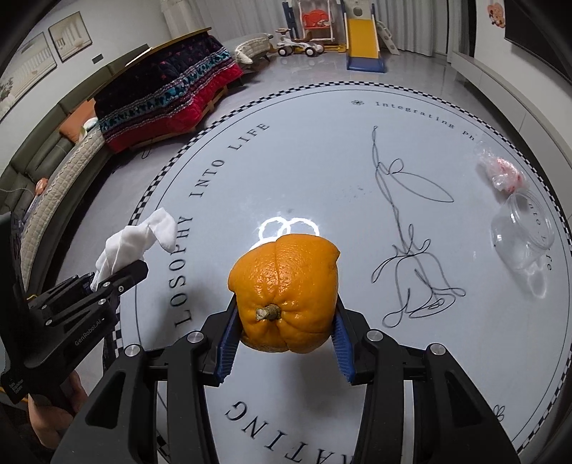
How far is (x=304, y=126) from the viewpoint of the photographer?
13.01 inches

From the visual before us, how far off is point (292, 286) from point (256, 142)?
0.986ft

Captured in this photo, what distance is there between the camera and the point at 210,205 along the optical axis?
0.903 ft

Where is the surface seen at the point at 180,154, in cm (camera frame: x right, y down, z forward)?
(-20.3, -16.6, 36.5)

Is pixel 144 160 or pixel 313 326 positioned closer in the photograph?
pixel 313 326

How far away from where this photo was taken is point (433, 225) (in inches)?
7.99

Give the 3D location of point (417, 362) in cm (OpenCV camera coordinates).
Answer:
(4.9, 4.6, 6.2)

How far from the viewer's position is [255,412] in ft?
0.482

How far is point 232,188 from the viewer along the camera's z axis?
28.3cm

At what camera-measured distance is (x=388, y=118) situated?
0.314 meters

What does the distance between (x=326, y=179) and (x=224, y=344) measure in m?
0.231

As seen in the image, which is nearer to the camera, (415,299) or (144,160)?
(415,299)

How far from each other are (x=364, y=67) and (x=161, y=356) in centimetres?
223.5

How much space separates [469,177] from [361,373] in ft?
1.051

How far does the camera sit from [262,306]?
0.091 metres

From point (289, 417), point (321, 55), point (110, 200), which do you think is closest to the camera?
point (289, 417)

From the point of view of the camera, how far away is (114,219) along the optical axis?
39.85 inches
